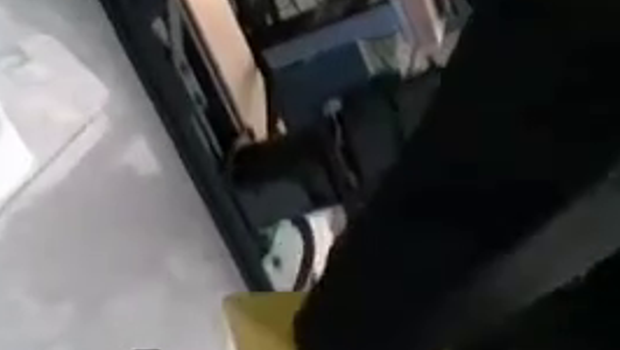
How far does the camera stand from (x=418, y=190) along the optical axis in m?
0.10

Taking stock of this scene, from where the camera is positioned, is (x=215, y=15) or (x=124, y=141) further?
(x=215, y=15)

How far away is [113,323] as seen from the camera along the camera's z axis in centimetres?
35.0

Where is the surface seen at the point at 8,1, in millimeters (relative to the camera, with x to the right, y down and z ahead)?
(-140, -80, 351)

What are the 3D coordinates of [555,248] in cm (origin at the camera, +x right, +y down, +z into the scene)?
(2.9, 0.9, 9.1)

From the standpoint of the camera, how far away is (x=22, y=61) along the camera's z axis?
13.72 inches

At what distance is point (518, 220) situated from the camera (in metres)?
0.09

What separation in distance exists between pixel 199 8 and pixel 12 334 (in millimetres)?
297

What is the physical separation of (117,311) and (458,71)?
0.28m

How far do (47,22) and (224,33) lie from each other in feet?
0.64

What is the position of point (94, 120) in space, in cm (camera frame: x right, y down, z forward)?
(-11.2, -2.8, 38.9)

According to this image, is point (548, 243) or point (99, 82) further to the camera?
point (99, 82)

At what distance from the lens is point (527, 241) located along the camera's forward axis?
8.8 centimetres

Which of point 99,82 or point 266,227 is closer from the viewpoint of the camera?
point 99,82

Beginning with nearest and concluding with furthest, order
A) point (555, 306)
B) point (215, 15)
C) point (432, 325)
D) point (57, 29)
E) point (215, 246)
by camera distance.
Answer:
point (432, 325), point (555, 306), point (57, 29), point (215, 246), point (215, 15)

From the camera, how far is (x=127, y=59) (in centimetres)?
43.8

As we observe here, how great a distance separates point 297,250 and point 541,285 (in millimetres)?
441

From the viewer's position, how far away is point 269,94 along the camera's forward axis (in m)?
0.59

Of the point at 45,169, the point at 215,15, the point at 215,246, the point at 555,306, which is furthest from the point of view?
the point at 215,15

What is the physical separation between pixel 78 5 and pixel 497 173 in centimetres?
35.5

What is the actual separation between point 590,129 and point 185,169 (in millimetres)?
384

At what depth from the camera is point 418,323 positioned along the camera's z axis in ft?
0.28

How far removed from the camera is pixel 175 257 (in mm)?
421
